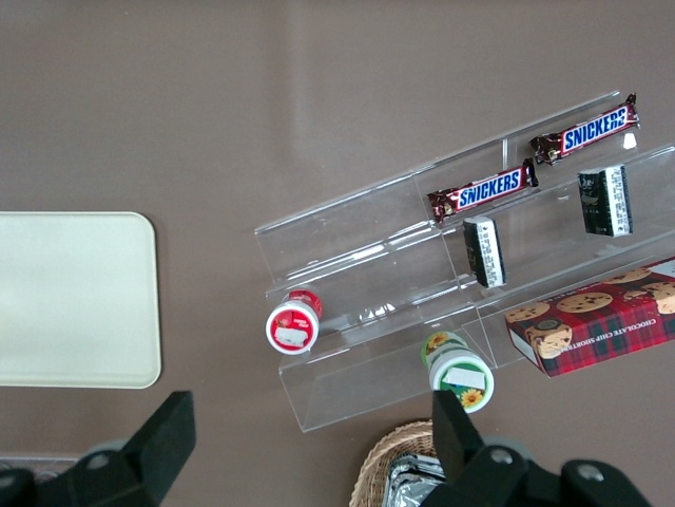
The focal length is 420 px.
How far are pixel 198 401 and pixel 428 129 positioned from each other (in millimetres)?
506

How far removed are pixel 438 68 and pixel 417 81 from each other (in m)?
0.031

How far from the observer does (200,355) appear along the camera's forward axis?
1.949 ft

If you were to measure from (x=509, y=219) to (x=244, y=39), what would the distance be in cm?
41.6

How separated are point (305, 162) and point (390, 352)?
0.925 feet

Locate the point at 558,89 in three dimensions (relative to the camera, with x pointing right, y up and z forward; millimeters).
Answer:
(270, 203, 532)

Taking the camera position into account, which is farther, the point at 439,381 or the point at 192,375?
the point at 192,375

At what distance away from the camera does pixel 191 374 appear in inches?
23.56

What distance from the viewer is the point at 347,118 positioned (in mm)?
546

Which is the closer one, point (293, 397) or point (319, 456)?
point (293, 397)

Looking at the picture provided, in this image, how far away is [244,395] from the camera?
1.968 ft

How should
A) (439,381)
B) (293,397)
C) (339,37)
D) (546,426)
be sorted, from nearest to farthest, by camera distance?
(439,381), (293,397), (339,37), (546,426)

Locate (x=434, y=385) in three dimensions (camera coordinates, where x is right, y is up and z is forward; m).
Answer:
(0.076, -0.114, 0.356)

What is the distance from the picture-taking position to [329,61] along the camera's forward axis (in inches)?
21.18

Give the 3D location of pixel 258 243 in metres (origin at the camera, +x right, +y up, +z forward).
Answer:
(-0.116, 0.009, 0.569)

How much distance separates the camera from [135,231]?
0.575 meters

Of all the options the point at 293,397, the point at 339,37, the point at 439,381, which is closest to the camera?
the point at 439,381

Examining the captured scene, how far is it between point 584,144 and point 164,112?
1.708 ft

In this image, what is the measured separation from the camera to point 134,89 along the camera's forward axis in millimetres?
556

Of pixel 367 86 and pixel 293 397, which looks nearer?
pixel 293 397

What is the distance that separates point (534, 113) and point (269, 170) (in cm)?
34.9

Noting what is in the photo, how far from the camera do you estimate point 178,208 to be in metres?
0.570

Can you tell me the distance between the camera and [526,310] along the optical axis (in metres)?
0.436
